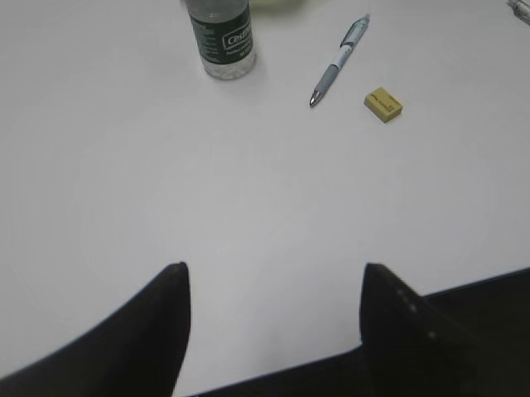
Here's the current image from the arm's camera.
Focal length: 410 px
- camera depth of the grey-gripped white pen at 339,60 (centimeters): 43.2
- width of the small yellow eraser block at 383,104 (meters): 0.035
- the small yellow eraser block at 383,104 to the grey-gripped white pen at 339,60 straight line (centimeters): 7.2
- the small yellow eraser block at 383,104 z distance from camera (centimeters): 40.0
